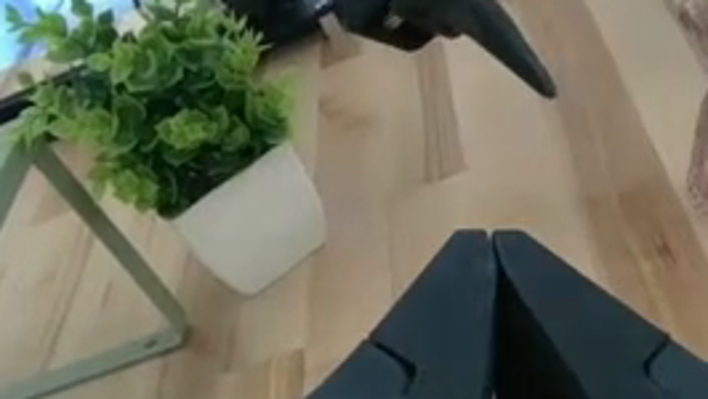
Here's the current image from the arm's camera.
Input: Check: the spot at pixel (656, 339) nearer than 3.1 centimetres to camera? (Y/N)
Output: N
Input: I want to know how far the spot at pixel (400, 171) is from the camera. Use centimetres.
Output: 47.6 centimetres
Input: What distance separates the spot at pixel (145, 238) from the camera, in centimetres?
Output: 54.4 centimetres
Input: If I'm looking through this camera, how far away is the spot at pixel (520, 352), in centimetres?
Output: 8.6 centimetres
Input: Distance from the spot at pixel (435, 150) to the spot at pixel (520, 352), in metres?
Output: 0.393 metres
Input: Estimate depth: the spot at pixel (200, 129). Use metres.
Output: 0.381 metres
